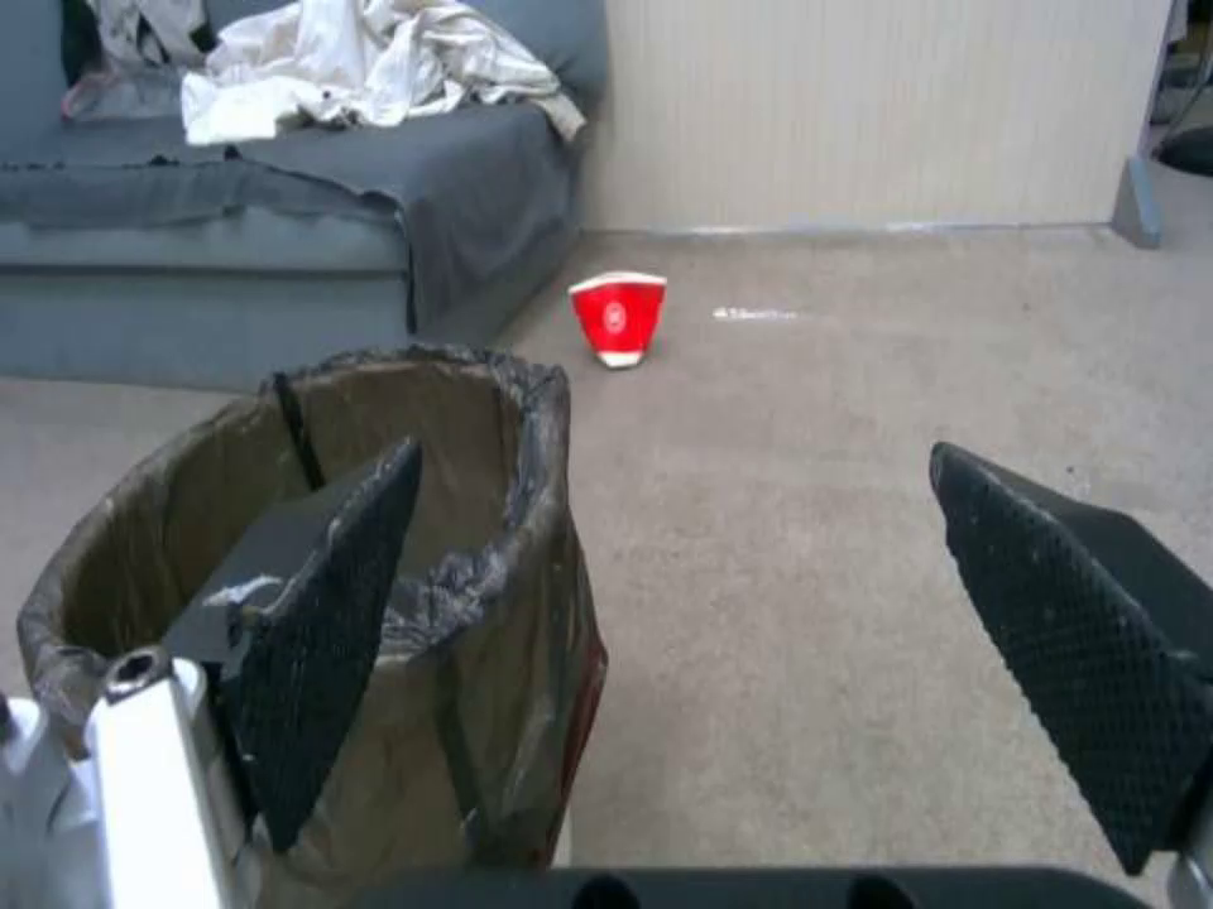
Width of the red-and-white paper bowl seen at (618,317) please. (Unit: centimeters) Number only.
13.0
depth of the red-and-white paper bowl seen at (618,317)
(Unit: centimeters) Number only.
97.0
